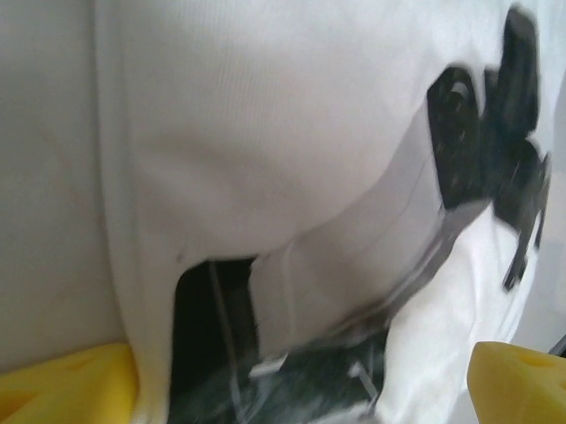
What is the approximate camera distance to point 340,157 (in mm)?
117

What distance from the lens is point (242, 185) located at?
9.9 cm

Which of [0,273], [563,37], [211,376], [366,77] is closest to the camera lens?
[0,273]

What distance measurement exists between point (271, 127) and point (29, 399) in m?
0.076

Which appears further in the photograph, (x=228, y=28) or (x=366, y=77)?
(x=366, y=77)

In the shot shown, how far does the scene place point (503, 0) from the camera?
0.155m

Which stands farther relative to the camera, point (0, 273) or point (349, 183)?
point (349, 183)

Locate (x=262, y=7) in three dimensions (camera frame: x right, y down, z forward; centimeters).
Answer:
(-0.5, -4.9, 9.4)

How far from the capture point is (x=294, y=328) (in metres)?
0.113

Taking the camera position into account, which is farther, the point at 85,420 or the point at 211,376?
the point at 211,376

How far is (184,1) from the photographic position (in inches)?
3.29

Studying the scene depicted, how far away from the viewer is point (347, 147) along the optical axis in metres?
0.118

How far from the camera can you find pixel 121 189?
8.5 cm

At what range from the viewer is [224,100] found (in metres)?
0.093

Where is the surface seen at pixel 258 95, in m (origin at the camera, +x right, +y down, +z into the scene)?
(-0.006, -0.029, 0.098)

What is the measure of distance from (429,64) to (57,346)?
0.445ft

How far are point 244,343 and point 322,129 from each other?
63 mm

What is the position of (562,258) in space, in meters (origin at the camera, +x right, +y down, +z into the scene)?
(0.212, 0.035, 0.288)

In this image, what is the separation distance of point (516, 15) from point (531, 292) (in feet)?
0.597

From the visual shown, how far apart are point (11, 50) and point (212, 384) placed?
0.269 ft

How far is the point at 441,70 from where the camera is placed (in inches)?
5.41

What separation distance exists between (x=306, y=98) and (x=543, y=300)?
0.883 feet

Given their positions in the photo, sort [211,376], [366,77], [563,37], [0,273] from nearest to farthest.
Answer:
[0,273], [211,376], [366,77], [563,37]
